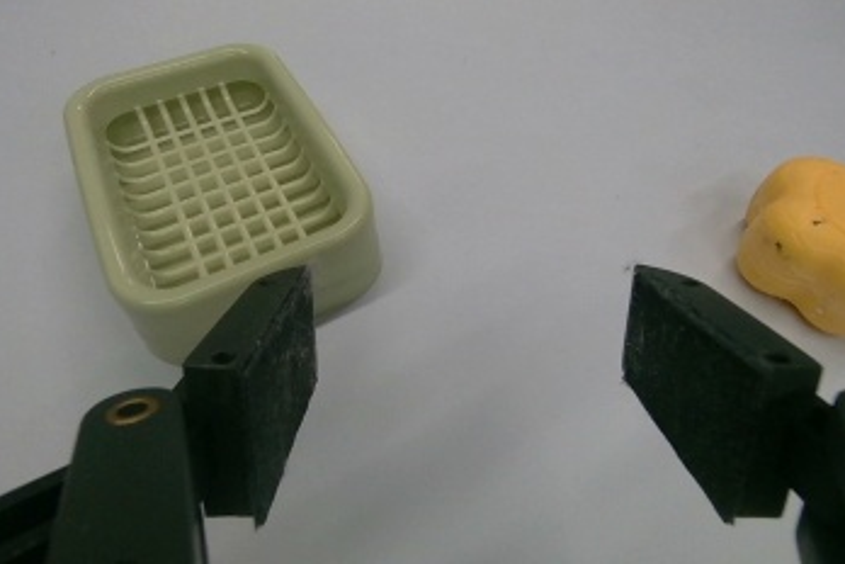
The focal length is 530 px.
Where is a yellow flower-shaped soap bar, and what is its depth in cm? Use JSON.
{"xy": [834, 241], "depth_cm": 16.7}
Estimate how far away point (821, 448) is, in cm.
6.6
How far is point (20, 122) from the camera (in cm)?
24.0
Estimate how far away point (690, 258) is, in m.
0.204
